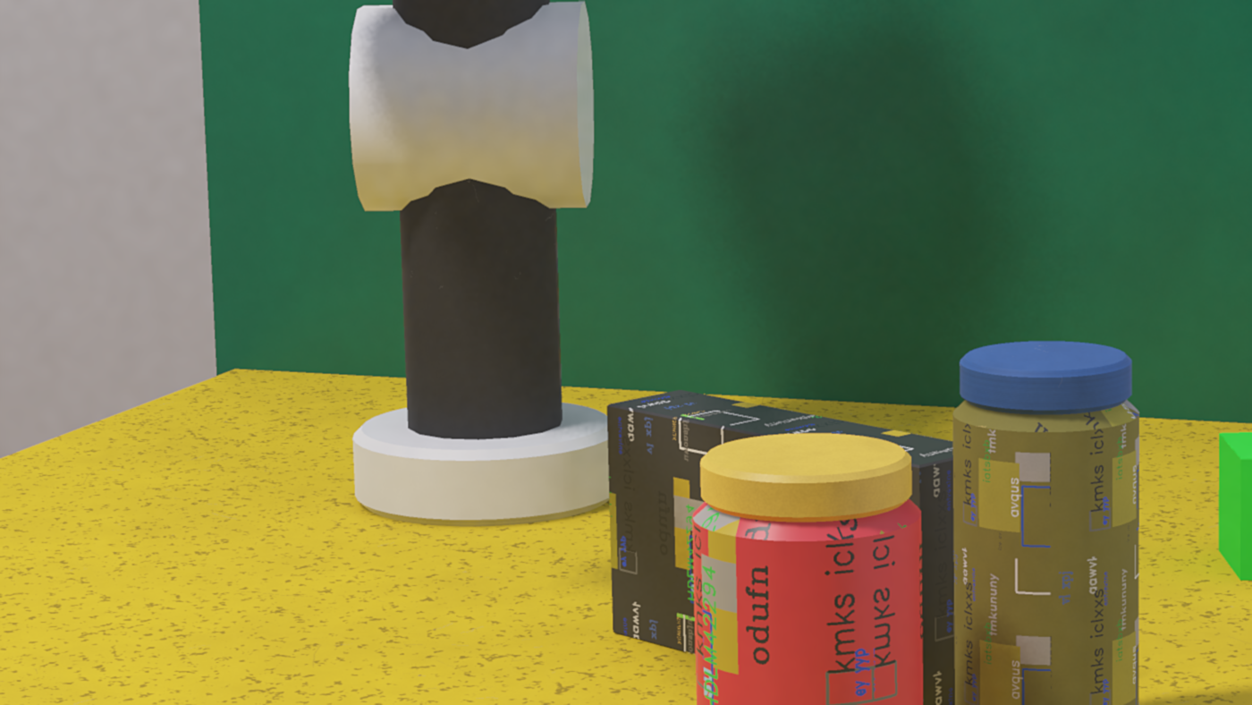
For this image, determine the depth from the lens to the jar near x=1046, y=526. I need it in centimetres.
114.8
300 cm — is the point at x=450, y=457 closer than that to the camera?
yes
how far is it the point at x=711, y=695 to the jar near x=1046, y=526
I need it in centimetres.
13.1
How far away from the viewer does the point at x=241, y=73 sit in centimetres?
189.4
